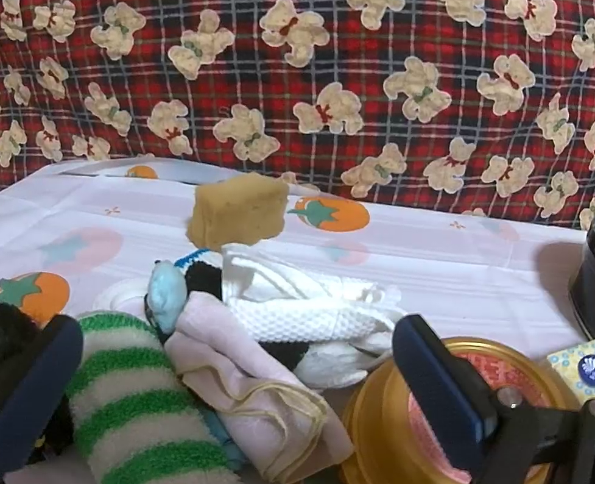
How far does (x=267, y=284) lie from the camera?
18.3cm

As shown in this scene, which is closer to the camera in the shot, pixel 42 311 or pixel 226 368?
pixel 226 368

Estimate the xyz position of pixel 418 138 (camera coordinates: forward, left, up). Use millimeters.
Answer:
(399, -141, 114)

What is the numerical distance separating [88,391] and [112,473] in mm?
43

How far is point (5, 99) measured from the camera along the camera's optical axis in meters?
0.445

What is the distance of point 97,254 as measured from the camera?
1.005 feet

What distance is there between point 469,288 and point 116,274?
1.024 feet

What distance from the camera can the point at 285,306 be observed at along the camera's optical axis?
0.189 metres

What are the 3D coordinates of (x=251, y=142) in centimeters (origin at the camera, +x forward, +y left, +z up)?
(42.4, 5.2, 11.7)

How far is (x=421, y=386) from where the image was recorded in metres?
0.093

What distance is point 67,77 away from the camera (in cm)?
39.3

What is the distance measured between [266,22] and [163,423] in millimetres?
369

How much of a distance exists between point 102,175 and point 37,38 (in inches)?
8.86

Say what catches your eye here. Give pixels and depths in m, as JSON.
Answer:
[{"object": "white waffle cloth", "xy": [306, 314], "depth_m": 0.190}, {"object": "tan sponge", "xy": [237, 213], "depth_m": 0.316}, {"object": "green-and-white striped fuzzy sock", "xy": [154, 418], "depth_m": 0.137}, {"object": "small blue plush", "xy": [165, 292], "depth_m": 0.205}, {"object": "red plaid bear-print blanket", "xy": [277, 7], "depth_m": 0.334}, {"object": "folded pink cloth", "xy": [253, 399], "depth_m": 0.147}]

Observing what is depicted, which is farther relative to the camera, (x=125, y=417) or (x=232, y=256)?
(x=232, y=256)

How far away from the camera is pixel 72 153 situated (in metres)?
0.489

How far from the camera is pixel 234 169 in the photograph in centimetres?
44.9

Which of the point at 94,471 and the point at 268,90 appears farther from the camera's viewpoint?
the point at 268,90
